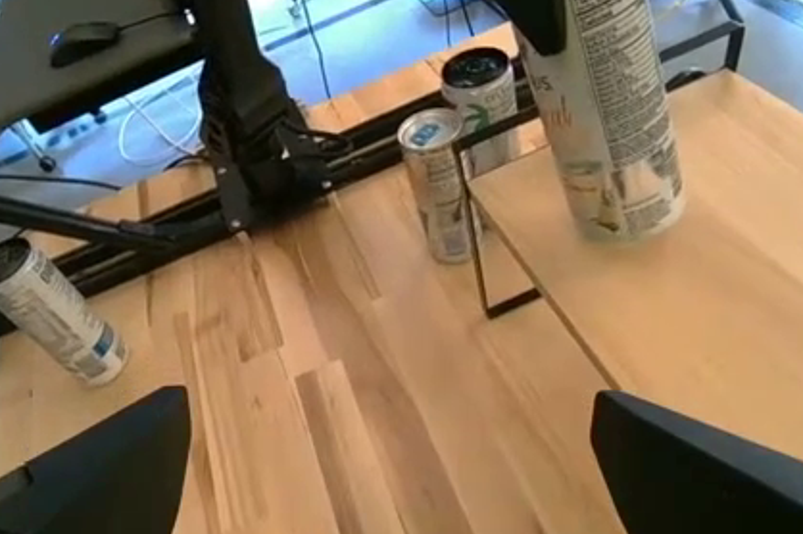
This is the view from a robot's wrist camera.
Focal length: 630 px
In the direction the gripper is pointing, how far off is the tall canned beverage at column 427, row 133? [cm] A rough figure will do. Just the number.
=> 42
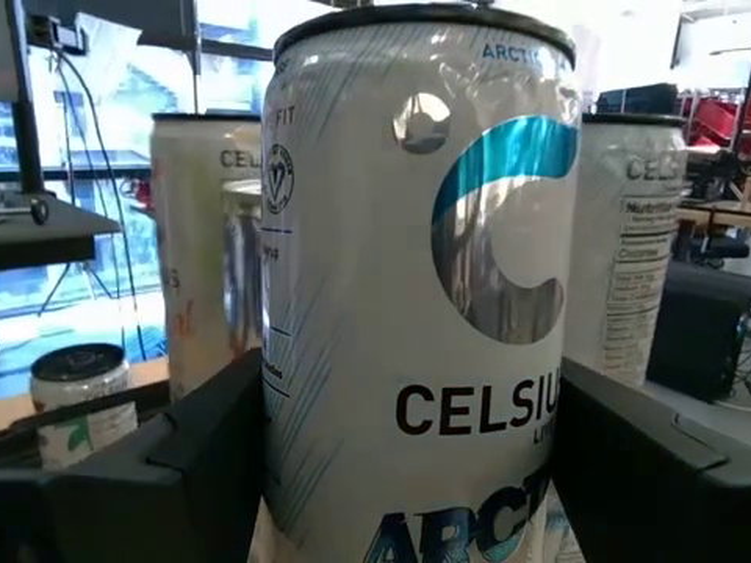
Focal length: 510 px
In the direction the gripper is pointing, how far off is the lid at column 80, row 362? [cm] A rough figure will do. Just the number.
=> 19
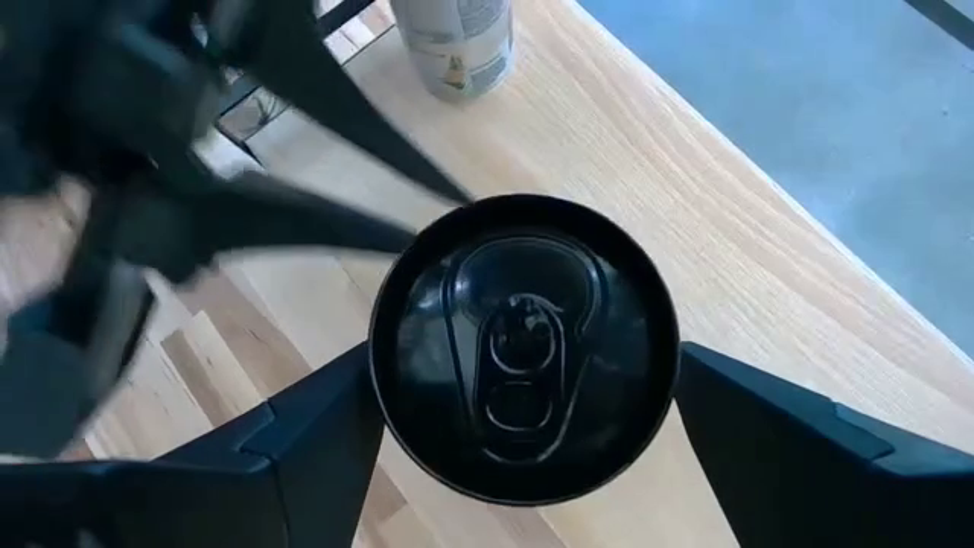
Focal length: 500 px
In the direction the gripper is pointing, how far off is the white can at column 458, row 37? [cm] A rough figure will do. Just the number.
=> 16
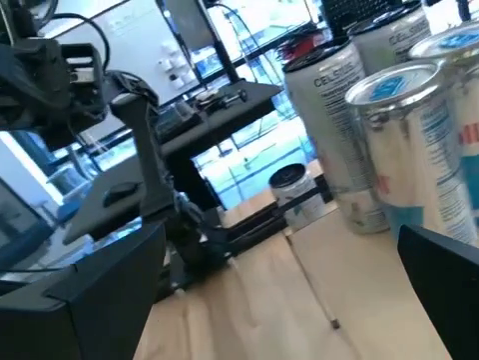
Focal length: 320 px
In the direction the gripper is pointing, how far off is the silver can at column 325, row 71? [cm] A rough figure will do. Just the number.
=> 13
